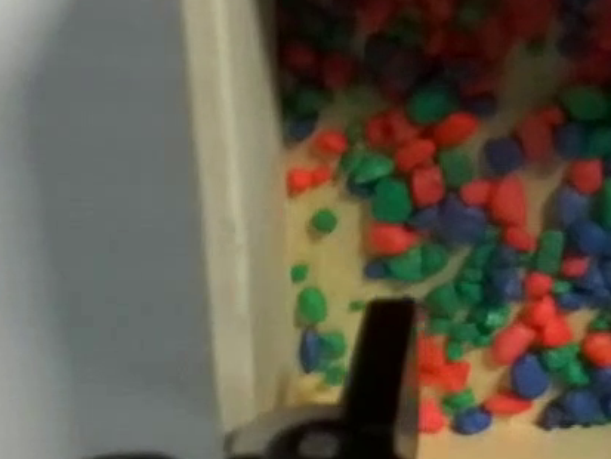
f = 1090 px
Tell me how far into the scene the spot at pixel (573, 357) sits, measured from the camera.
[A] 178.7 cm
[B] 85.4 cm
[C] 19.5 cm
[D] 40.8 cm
[C] 19.5 cm
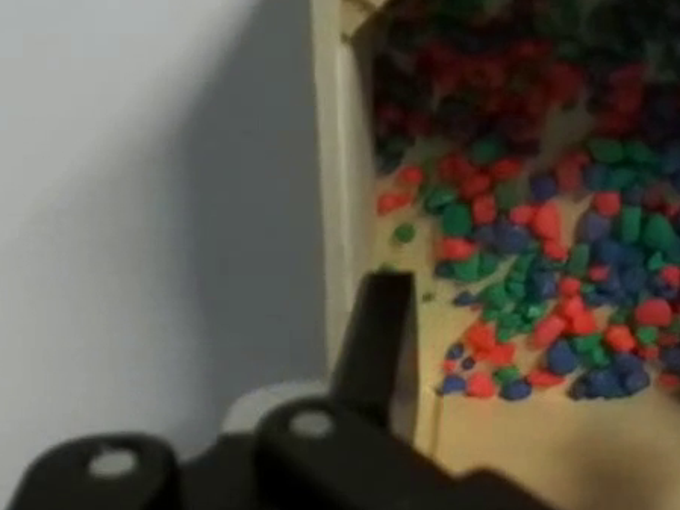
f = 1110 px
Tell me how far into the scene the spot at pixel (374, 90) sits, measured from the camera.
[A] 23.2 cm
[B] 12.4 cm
[A] 23.2 cm
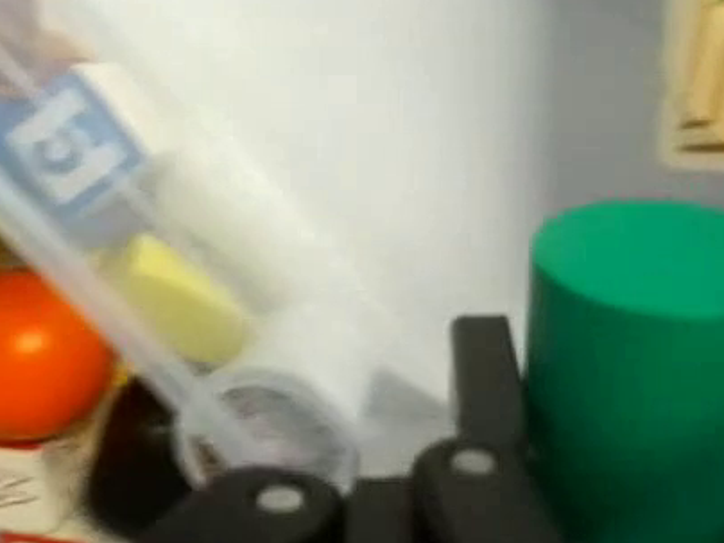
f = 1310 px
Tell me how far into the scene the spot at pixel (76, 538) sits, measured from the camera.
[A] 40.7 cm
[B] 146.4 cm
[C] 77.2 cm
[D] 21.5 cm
[A] 40.7 cm
